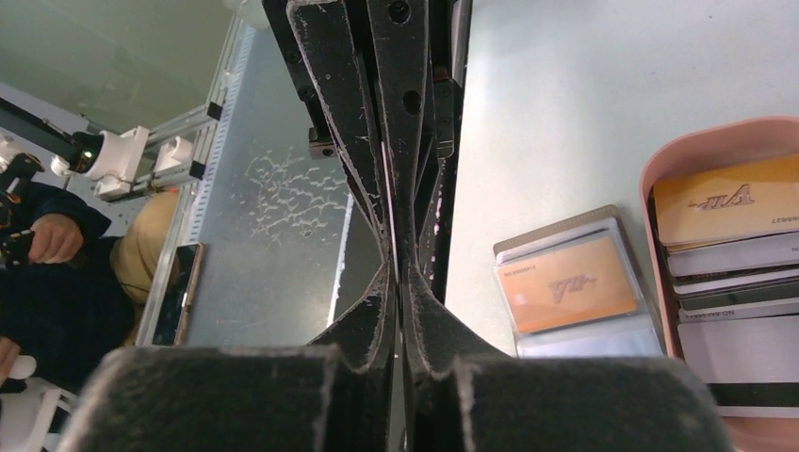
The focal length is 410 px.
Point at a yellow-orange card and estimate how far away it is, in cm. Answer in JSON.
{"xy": [564, 286], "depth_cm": 30.1}
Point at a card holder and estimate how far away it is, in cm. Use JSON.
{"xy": [761, 138], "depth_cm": 25.2}
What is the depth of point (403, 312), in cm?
9.8
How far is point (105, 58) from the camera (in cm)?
142.1
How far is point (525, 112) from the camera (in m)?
0.390
